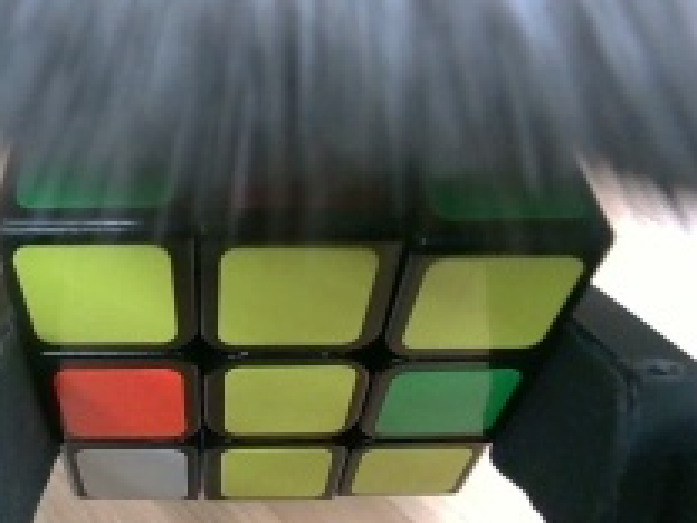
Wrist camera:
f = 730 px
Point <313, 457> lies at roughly 0.09m from the camera.
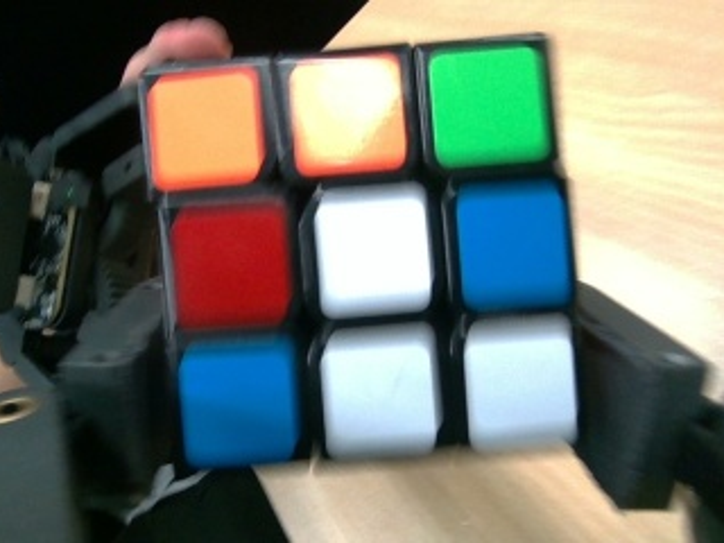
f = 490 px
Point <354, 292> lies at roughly 0.07m from the camera.
